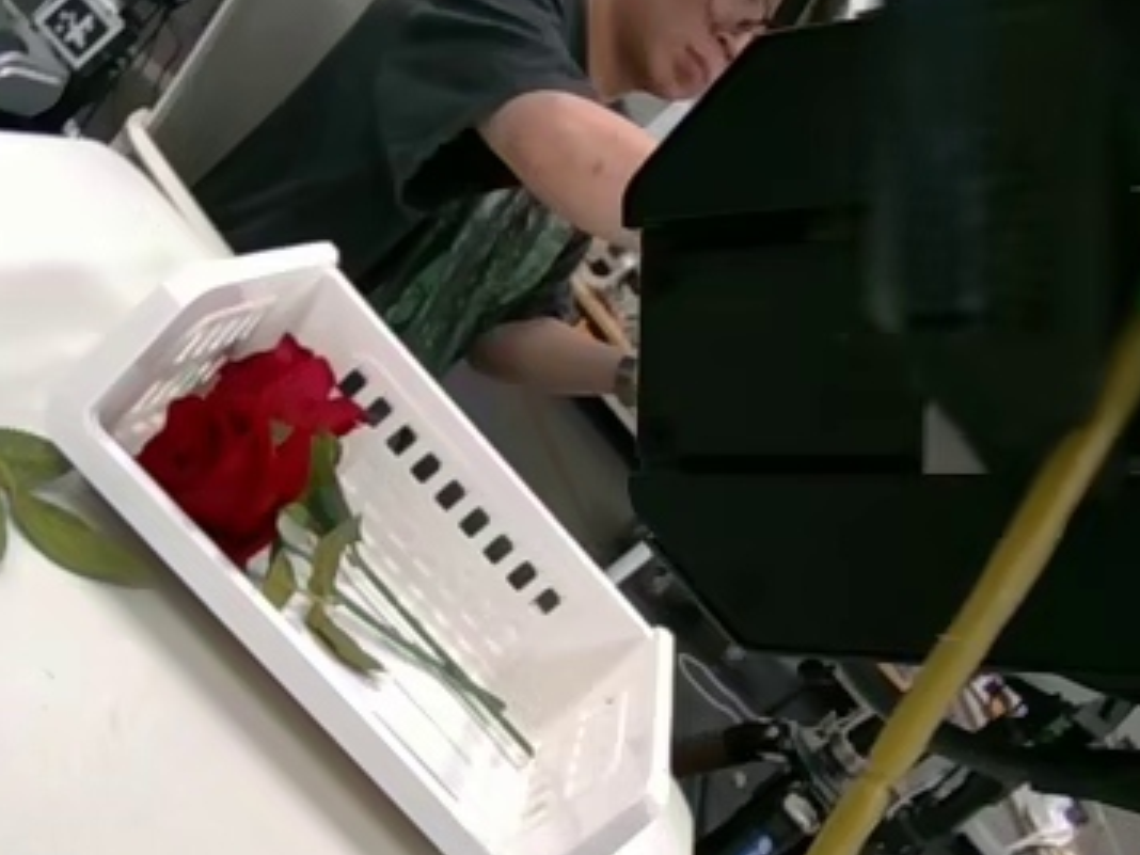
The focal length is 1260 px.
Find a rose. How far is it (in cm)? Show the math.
Position in the image: (238, 456)
Edges: (209, 389), (306, 487)
Size in the image = sqrt((306 - 209)^2 + (487 - 389)^2) = 138 px
Actual size: about 7.1 cm
Depth = focal length * actual size / size in the image = 1260 * 7.1 / 138 = 64.8 cm
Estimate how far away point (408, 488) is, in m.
0.86
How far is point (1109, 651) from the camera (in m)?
0.12
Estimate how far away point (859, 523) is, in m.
0.13
